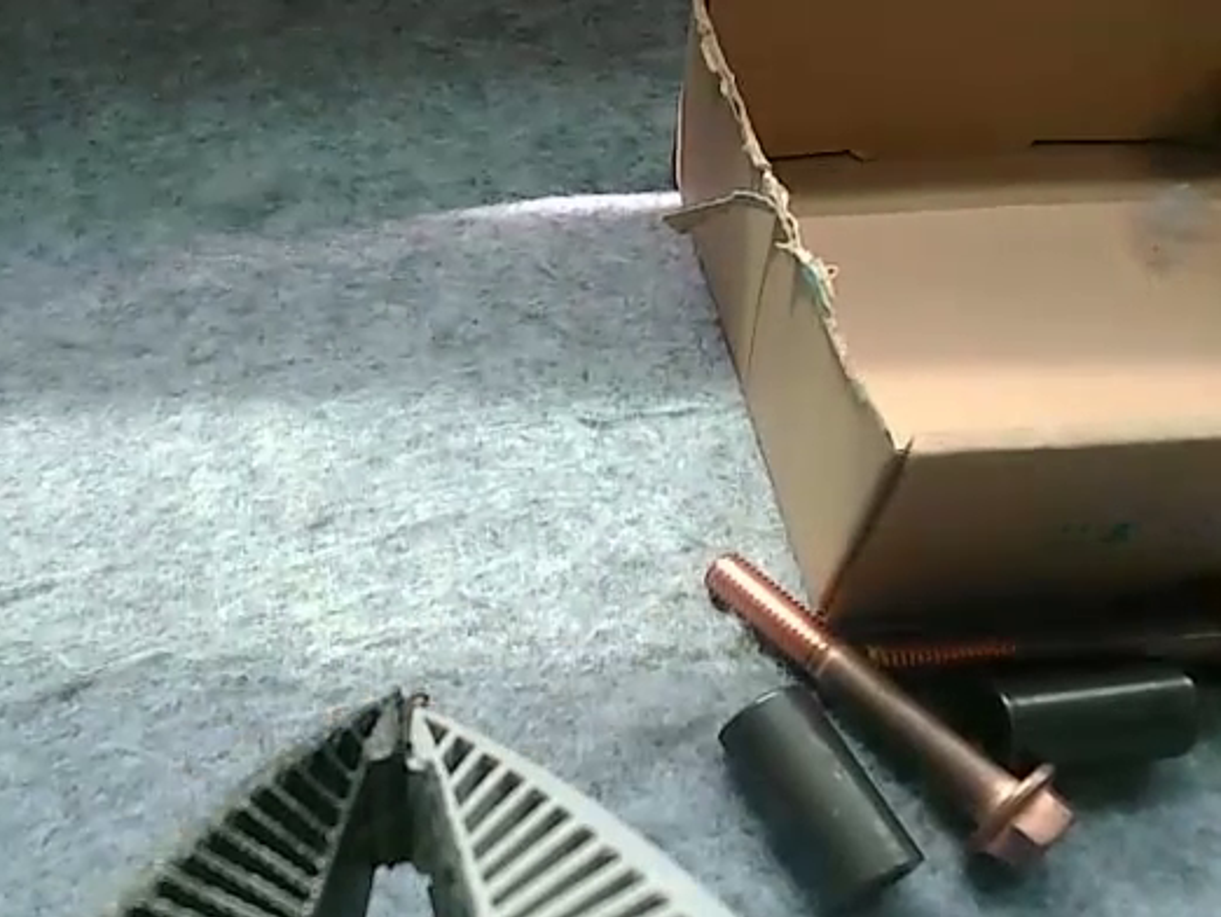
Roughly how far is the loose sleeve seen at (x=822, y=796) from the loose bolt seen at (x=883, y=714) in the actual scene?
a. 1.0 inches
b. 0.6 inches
a. 1.0 inches

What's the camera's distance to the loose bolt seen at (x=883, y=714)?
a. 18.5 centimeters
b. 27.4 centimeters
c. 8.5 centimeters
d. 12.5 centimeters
a. 18.5 centimeters

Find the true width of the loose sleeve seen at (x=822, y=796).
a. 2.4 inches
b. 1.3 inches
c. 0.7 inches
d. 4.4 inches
c. 0.7 inches

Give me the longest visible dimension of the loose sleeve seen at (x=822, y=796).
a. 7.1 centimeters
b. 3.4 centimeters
b. 3.4 centimeters

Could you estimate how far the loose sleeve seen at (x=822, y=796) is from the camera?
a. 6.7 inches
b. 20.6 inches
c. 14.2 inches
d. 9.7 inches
a. 6.7 inches

